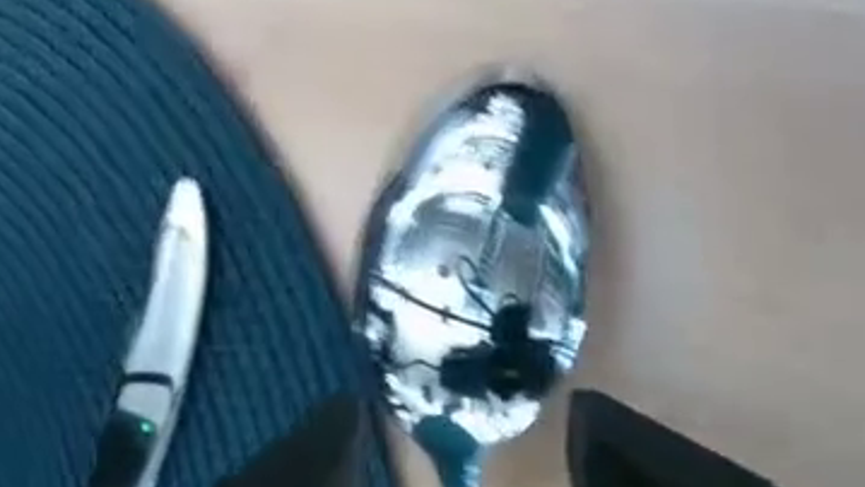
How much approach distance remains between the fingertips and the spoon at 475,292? about 1.7 cm
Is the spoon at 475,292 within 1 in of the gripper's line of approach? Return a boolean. true
